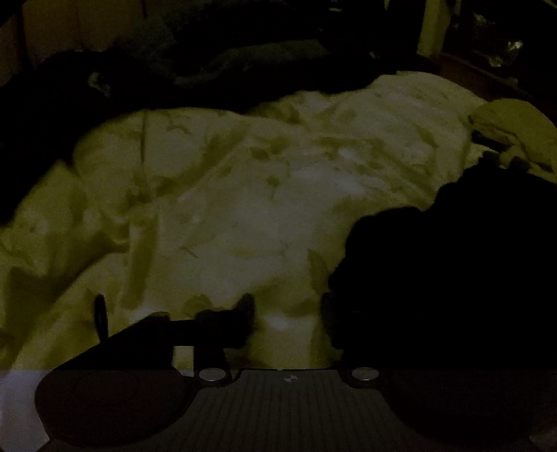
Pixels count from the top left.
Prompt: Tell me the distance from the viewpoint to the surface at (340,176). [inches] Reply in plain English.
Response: Relative to the camera, the surface at (340,176) sits at a depth of 10.9 in.

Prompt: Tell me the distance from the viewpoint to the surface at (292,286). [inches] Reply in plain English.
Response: Relative to the camera, the surface at (292,286) sits at a depth of 7.8 in.

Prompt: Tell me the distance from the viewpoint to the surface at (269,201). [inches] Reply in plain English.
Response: Relative to the camera, the surface at (269,201) sits at a depth of 9.7 in.

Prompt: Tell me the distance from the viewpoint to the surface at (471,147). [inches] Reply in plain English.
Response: Relative to the camera, the surface at (471,147) sits at a depth of 14.6 in.

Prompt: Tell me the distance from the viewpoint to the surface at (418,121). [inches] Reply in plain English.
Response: Relative to the camera, the surface at (418,121) sits at a depth of 14.3 in.

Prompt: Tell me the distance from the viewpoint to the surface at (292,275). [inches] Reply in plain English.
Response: Relative to the camera, the surface at (292,275) sits at a depth of 8.0 in.

